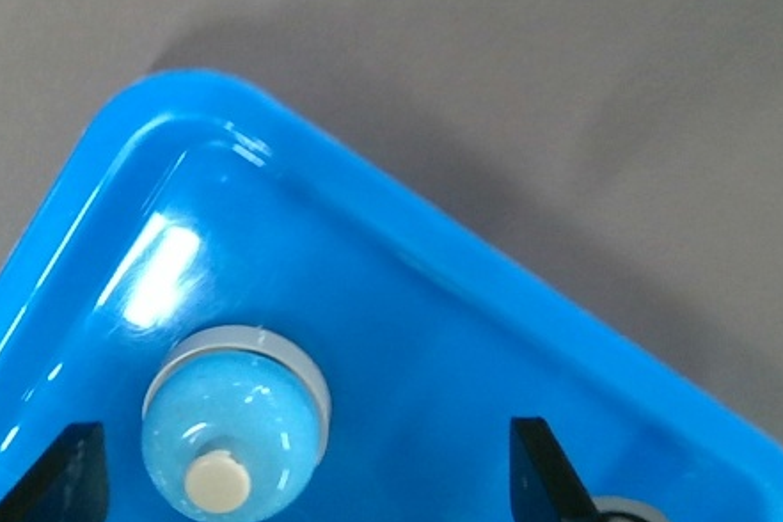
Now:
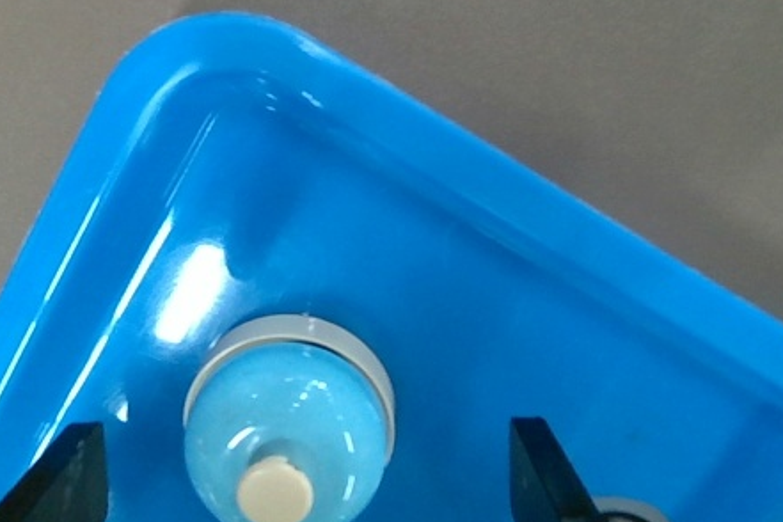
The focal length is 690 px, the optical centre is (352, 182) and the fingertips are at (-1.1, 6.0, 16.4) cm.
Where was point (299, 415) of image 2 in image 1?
[243, 416]
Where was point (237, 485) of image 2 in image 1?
[185, 473]
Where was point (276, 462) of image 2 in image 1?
[220, 455]
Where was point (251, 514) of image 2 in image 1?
[195, 498]
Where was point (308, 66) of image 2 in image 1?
[268, 122]
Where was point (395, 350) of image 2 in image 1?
[333, 361]
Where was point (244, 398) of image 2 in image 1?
[196, 398]
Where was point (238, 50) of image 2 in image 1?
[208, 104]
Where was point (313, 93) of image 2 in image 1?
[270, 146]
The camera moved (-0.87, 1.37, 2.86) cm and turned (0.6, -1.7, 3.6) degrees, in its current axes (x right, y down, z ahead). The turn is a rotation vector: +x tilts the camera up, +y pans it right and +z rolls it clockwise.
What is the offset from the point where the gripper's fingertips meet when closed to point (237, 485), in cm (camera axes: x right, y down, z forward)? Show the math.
Match in image 1: (185, 473)
Lens distortion: small, but the point shifts too little to triangulate reliably
Depth ≈ 18.0 cm
Right of the camera = (x − centre x) × depth / focal length = (237 − 352) × 18.0 / 690 = -3.0 cm
Down from the camera = (y − centre y) × depth / focal length = (485 − 182) × 18.0 / 690 = 7.9 cm
Offset = (right, down, depth) − fingertips = (-3.0, 7.9, 18.0) − (-1.1, 6.0, 16.4) = (-1.9, 1.9, 1.6) cm
Between the fingers? no
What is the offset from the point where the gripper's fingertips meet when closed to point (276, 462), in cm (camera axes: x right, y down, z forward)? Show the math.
Match in image 1: (220, 455)
Lens distortion: small
With the camera's turn undone = (220, 455) rotated by (-0.6, 1.7, -3.6) degrees = (258, 469)
Parallax in x = 258 − 276 = -18 px
Pixels from centre = 258 − 352 = -94 px
Depth = (focal length × move right − pixels from centre × move ahead) / parallax = (690 × (-0.87) − (-94) × 2.86) / (-18) = (-600.3 − (-268.84)) / (-18) = -331.46 / (-18) = 18.4 cm
Right of the camera = (x − centre x) × depth / focal length = (276 − 352) × 18.4 / 690 = -2.0 cm
Down from the camera = (y − centre y) × depth / focal length = (462 − 182) × 18.4 / 690 = 7.5 cm
Offset = (right, down, depth) − fingertips = (-2.0, 7.5, 18.4) − (-1.1, 6.0, 16.4) = (-0.9, 1.5, 2.0) cm
Between the fingers? no
